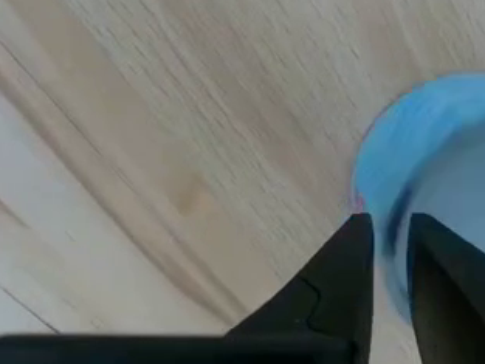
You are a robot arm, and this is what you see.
### Say which is nearer to the lens: point (378, 315) or point (110, 319).
point (378, 315)

### Range to point (228, 323) (cm)?
21.4

### Which is nearer to us in this shot, point (304, 226) or point (132, 256)?
point (304, 226)

